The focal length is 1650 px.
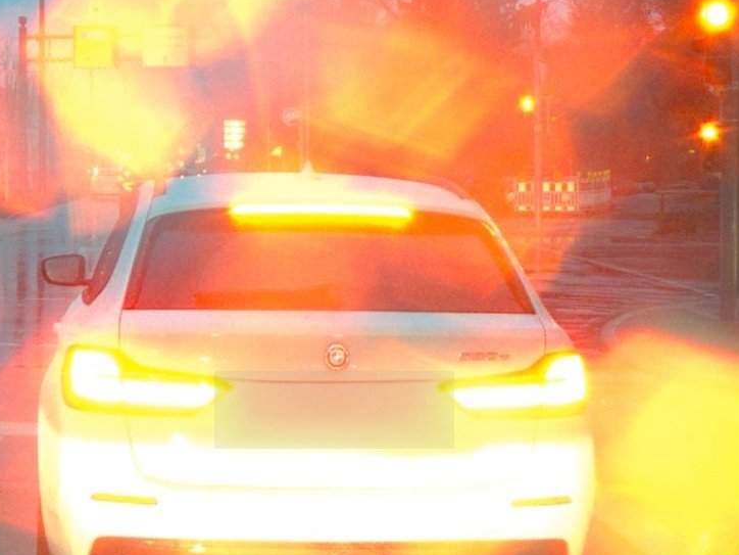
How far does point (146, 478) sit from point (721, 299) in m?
1.76

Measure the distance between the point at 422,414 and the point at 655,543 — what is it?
74 cm

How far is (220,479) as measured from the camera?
4842 mm

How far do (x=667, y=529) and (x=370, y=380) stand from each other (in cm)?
94

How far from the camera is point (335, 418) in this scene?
192 inches

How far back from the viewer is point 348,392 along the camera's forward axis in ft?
16.1

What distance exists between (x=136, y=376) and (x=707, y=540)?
1713 mm

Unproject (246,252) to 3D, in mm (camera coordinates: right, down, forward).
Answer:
(-365, -67, 4899)

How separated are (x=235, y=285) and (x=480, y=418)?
2.68 ft

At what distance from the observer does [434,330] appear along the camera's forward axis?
4948mm

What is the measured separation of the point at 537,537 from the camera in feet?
16.4

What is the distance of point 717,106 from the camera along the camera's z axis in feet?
248

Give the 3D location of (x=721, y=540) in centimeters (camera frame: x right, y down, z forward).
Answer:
(100, 71, 489)

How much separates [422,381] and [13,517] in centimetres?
127

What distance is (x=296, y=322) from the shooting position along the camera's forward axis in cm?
489

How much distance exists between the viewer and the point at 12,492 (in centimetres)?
480

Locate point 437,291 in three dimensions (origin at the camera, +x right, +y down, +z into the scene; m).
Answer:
(0.20, 0.04, 4.97)

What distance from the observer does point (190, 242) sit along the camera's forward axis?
193 inches
